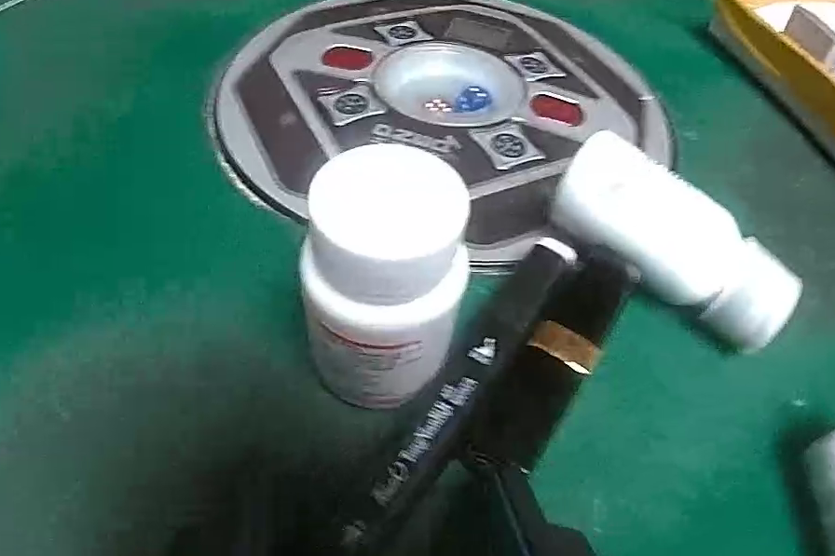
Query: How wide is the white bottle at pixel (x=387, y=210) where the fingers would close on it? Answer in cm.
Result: 3.1 cm
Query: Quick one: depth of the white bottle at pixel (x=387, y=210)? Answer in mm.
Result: 94 mm
